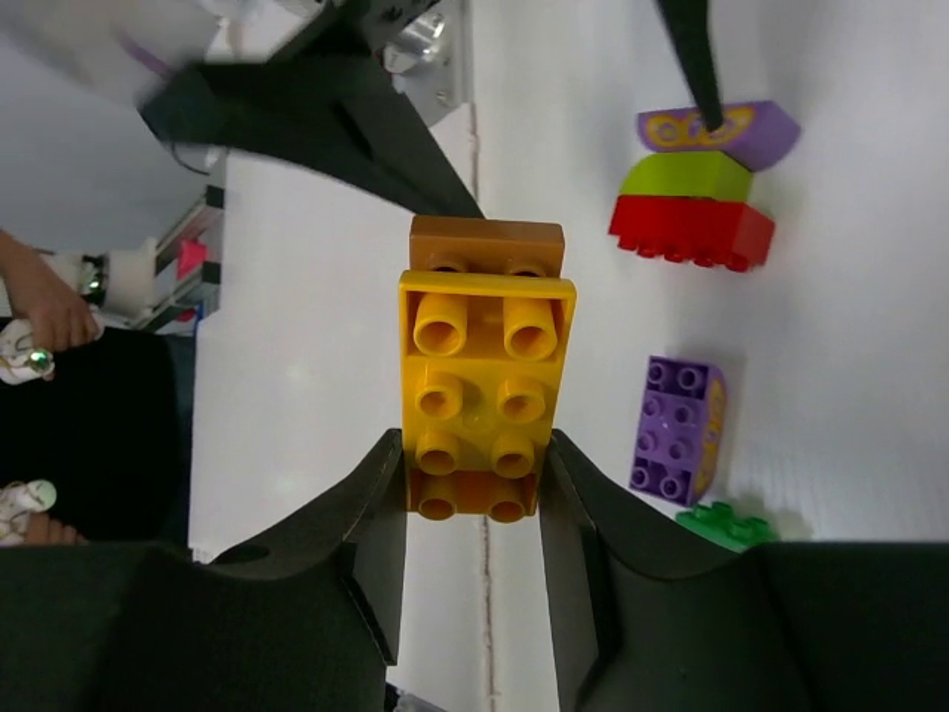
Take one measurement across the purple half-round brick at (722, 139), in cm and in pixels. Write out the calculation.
Actual span ≈ 6.2 cm
Endpoints: (647, 145), (799, 133)
Span in the image = √((799 - 647)² + (145 - 133)²) = 152 px
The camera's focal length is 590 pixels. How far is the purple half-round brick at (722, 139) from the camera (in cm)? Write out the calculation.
Distance = focal length · actual span / span in the image = 590 · 6.2 / 152 = 24.1 cm
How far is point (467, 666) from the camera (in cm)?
36.2
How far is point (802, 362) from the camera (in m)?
0.237
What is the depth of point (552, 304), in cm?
11.2
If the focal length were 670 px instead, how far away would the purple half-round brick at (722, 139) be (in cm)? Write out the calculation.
Distance = focal length · actual span / span in the image = 670 · 6.2 / 152 = 27.3 cm
